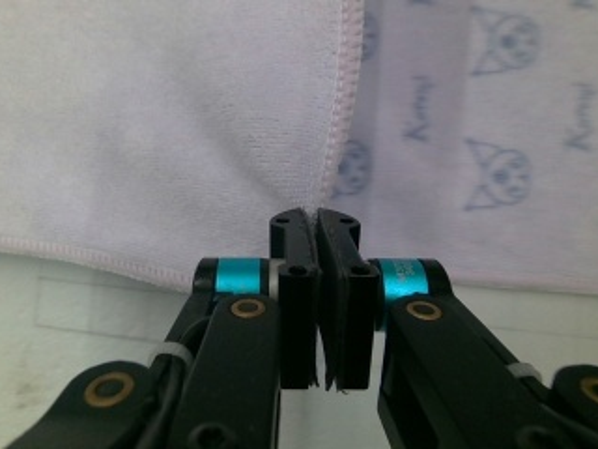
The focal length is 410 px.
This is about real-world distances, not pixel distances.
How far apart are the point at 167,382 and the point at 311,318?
1.24 inches

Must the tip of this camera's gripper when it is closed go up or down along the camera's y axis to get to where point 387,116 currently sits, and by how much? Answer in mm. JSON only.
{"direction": "up", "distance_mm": 50}

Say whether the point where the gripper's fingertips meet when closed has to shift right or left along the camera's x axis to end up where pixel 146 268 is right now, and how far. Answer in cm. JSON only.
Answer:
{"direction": "left", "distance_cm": 6.0}

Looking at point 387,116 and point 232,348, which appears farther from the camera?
point 387,116

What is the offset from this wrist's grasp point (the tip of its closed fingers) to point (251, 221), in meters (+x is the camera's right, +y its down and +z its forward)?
(-0.019, -0.008, 0.036)

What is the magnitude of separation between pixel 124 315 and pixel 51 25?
0.401 ft

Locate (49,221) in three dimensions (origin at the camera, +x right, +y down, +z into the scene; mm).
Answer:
(-101, -1, 157)

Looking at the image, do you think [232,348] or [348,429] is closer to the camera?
[232,348]

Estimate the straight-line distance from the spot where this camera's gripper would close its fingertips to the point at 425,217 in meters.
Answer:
0.068

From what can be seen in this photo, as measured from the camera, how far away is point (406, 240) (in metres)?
0.162

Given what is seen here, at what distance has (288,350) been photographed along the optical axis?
8.2 cm

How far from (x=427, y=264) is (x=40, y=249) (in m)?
0.146

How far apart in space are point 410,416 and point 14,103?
7.19 inches

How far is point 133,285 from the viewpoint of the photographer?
0.528 ft

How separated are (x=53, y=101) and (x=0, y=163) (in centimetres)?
3.3

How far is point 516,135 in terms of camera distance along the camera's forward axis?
0.536ft

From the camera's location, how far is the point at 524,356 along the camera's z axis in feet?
0.531

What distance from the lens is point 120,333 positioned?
16.0 centimetres

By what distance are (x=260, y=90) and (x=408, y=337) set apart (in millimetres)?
112

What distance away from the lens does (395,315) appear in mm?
73

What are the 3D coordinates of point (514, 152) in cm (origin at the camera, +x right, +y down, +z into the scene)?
(8.4, -2.8, 16.3)

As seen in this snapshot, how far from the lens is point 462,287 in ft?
0.532

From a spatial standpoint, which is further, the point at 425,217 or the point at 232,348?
the point at 425,217

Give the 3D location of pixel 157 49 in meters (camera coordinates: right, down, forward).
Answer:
(-0.056, -0.069, 0.157)

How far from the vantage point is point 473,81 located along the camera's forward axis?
6.44 inches
